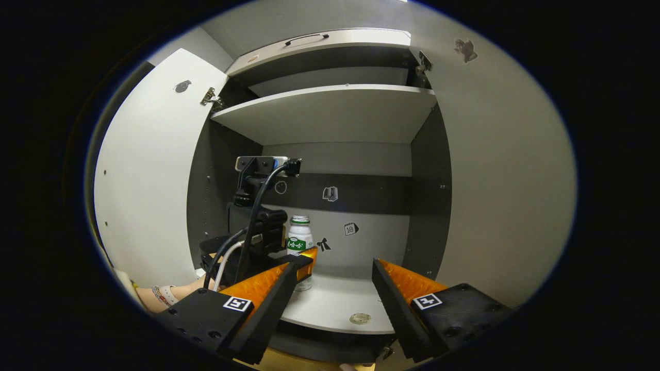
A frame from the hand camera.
Let me know the depth of the bottle at (x=300, y=239). Round it. Say it as you would aloud.
=> thirty-one centimetres
Let me know the depth of the point at (x=333, y=155). Round it. Say it as you would aloud.
=> forty-five centimetres
Let me know the depth of the point at (x=428, y=196). Round it. Say it as you would aloud.
=> twenty-seven centimetres
Let me know the depth of the point at (x=196, y=146). Round it. Say it as you would aloud.
=> twenty-seven centimetres
Let me know the depth of the point at (x=306, y=204). Round it. Say it as you would aloud.
=> forty-five centimetres
Let me know the depth of the point at (x=436, y=222). Round it. Say it as you would aloud.
=> twenty-two centimetres
What's the camera's distance to the point at (x=294, y=101)? Round it. Say it as you would aloud.
=> twenty-six centimetres
Between the bottle at (x=300, y=239) and the point at (x=196, y=146), how far is it? Round it. Say it as you would aloud.
=> thirty-three centimetres
